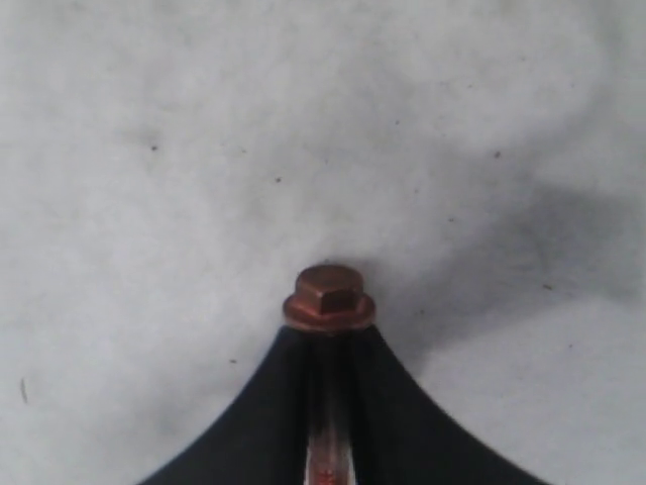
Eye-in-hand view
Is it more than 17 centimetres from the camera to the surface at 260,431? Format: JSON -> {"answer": false}
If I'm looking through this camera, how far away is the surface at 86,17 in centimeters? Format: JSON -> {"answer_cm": 11.1}
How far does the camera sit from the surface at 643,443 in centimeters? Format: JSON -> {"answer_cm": 13.7}
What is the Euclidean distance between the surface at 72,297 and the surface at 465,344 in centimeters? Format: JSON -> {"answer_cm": 10.0}
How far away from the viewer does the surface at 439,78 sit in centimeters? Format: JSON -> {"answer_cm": 11.6}
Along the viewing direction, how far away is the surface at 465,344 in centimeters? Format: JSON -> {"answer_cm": 13.0}
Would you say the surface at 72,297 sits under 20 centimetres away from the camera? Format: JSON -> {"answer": true}
